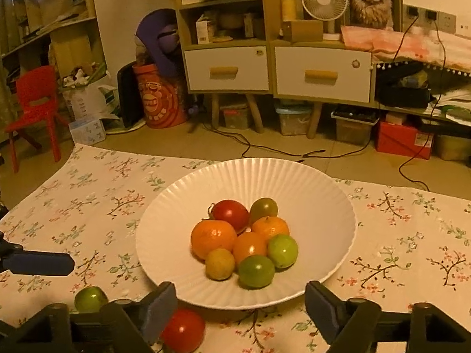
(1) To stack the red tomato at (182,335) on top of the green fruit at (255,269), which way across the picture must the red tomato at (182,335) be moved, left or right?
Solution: Right
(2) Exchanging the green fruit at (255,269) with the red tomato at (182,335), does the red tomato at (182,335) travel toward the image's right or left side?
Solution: Right
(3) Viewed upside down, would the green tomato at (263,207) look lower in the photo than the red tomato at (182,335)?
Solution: Yes
